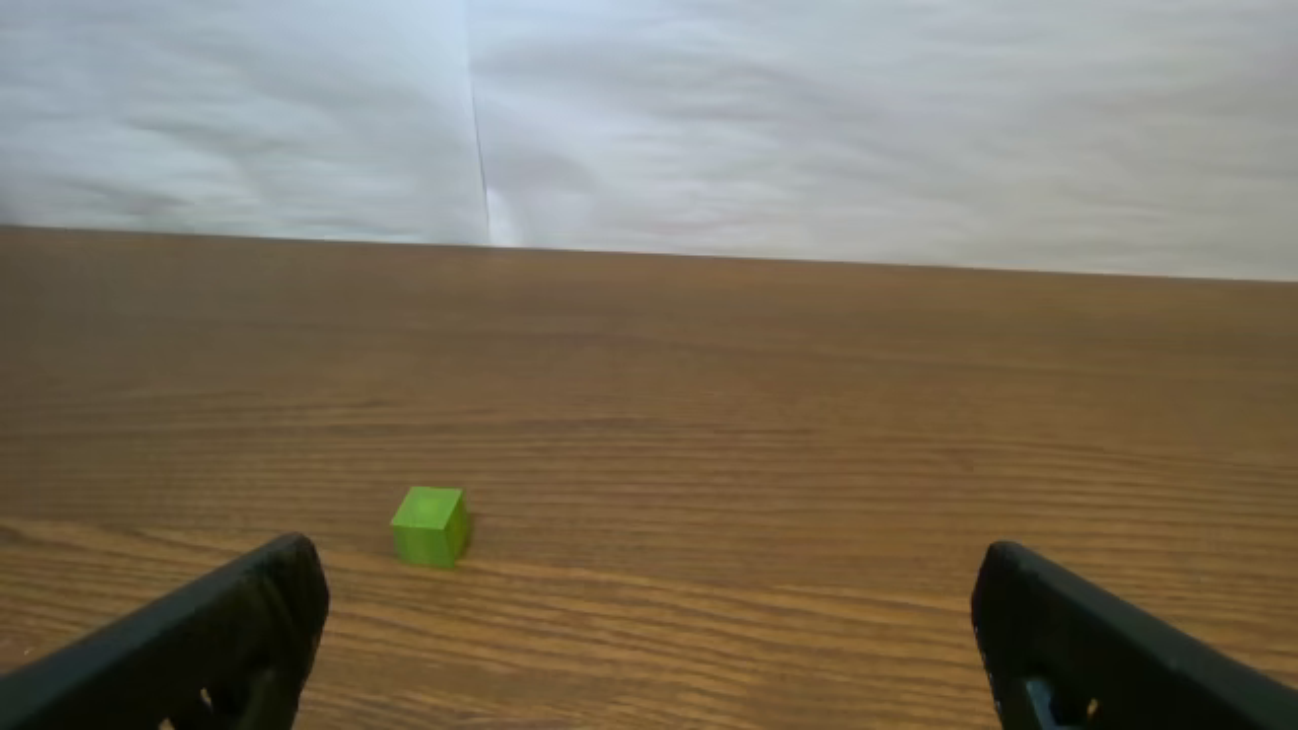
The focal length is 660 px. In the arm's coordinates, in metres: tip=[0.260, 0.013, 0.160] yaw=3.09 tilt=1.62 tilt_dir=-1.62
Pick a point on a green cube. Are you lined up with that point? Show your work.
Green cube: at (433, 526)
Where the gripper would land if lowered vertically: below the picture
Offset right in the picture ≈ -0.111 m
Offset up in the picture ≈ 0.147 m
Picture right, in the arm's axes = (cos(yaw), sin(yaw)) = (cos(3.09), sin(3.09)) = (-0.999, 0.052)
Picture up, in the arm's axes = (-sin(yaw), cos(yaw)) = (-0.052, -0.999)
Move = offset right · picture right + offset up · picture up = -0.111 · (-0.999, 0.052) + 0.147 · (-0.052, -0.999) = (0.103, -0.153) m
New position = tip + move = (0.260, 0.013) + (0.103, -0.153) = (0.363, -0.140) m
Distance to move = √(0.103² + (-0.153)²) = 0.184 m
Lined up (within 0.02 m)? 0.184 ≥ 0.02, so no
